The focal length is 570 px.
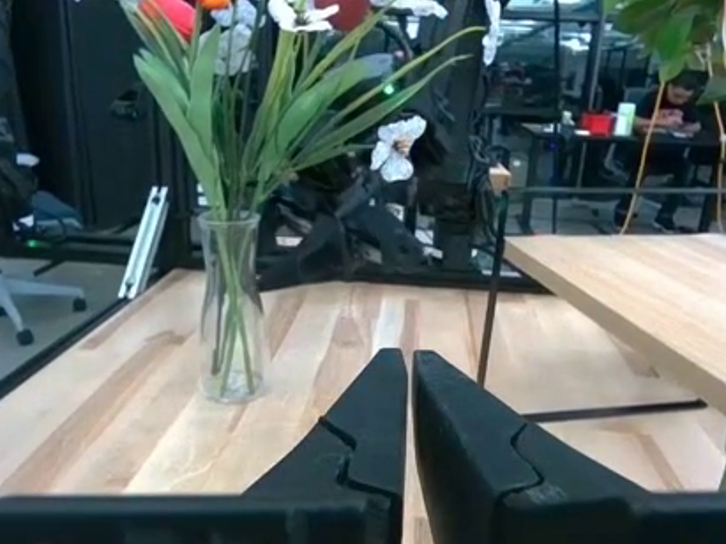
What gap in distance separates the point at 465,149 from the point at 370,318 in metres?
0.223

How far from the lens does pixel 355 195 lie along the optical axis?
0.473 m

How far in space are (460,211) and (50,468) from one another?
0.504 m

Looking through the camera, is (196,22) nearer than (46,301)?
Yes

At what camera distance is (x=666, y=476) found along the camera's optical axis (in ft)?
1.243

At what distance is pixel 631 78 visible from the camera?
3687 millimetres

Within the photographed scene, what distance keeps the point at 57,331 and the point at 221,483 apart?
29.1 centimetres

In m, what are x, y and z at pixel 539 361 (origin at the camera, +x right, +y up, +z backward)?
(0.165, -0.083, -0.534)

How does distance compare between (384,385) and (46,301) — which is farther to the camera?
(46,301)

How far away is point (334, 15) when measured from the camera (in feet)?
1.153

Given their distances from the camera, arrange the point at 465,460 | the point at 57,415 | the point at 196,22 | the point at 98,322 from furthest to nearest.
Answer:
the point at 98,322, the point at 57,415, the point at 196,22, the point at 465,460

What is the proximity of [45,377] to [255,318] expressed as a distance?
188 mm

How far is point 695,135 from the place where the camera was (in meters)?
3.916

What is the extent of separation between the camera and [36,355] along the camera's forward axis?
19.80 inches

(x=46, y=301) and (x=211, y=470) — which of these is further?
(x=46, y=301)

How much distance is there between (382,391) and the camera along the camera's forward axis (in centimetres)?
8.6

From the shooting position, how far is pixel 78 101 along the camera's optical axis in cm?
302.7

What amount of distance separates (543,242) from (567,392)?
0.167m

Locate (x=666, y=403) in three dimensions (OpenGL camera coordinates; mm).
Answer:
(251, -109, -469)

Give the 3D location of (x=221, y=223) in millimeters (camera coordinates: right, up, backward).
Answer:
(-99, 34, -404)

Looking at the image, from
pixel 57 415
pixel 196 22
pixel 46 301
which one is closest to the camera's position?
pixel 196 22

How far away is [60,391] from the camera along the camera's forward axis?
448mm

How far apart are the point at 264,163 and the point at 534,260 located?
0.188 metres
